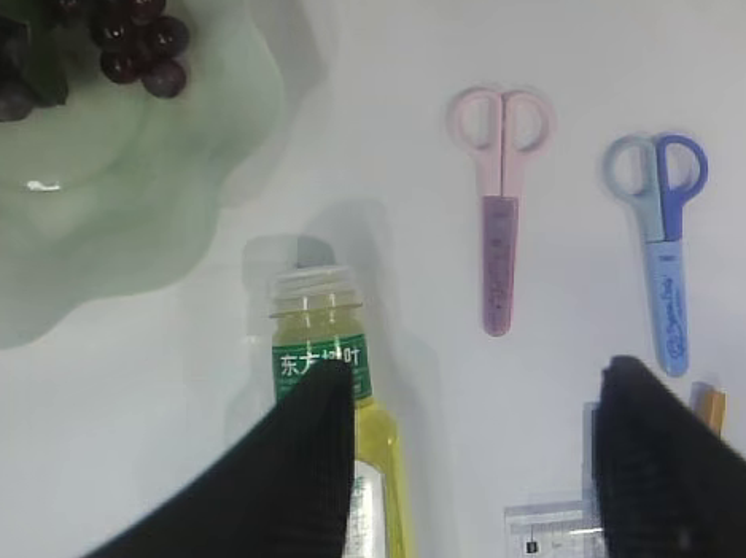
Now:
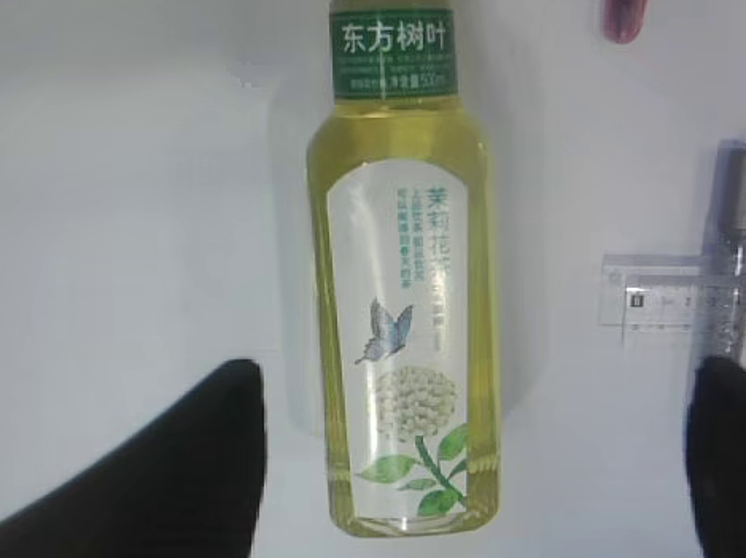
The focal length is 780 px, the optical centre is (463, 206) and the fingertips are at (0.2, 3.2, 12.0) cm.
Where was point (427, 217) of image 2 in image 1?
[349, 501]
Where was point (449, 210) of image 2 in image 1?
[367, 493]
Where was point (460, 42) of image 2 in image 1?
[372, 355]
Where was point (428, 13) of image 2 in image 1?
[345, 340]
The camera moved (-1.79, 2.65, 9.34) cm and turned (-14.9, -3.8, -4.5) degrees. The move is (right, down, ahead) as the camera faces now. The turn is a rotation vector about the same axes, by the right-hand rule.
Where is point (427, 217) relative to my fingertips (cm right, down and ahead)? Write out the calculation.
Match in image 1: (349, 501)
Lens distortion: small
Without the rotation = (349, 501) rotated by (14.9, 3.8, 4.5) degrees = (393, 277)
Parallax in y = 277 - 217 = 60 px
Pixels from centre = 277 - 206 = 71 px
Depth = (focal length * move down - pixels from centre * move ahead) / parallax = (780 * 2.65 - 71 * 9.34) / 60 = (2067 - 663.14) / 60 = 1403.86 / 60 = 23.4 cm
Right of the camera = (x - centre x) * depth / focal length = (427 - 463) * 23.4 / 780 = -1.1 cm
Down from the camera = (y - centre y) * depth / focal length = (217 - 206) * 23.4 / 780 = 0.3 cm
From the fingertips = (right, down, depth) - fingertips = (-1.1, 0.3, 23.4) - (0.2, 3.2, 12.0) = (-1.3, -2.9, 11.4) cm
Would the fingertips close on that exact spot? no
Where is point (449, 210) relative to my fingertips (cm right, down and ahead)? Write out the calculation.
Match in image 1: (367, 493)
Lens distortion: small
Without the rotation = (367, 493) rotated by (14.9, 3.8, 4.5) degrees = (410, 272)
Parallax in y = 272 - 210 = 62 px
Pixels from centre = 272 - 206 = 66 px
Depth = (focal length * move down - pixels from centre * move ahead) / parallax = (780 * 2.65 - 66 * 9.34) / 62 = (2067 - 616.44) / 62 = 1450.56 / 62 = 23.4 cm
Right of the camera = (x - centre x) * depth / focal length = (449 - 463) * 23.4 / 780 = -0.4 cm
Down from the camera = (y - centre y) * depth / focal length = (210 - 206) * 23.4 / 780 = 0.1 cm
From the fingertips = (right, down, depth) - fingertips = (-0.4, 0.1, 23.4) - (0.2, 3.2, 12.0) = (-0.6, -3.1, 11.4) cm
Would the fingertips close on that exact spot? no
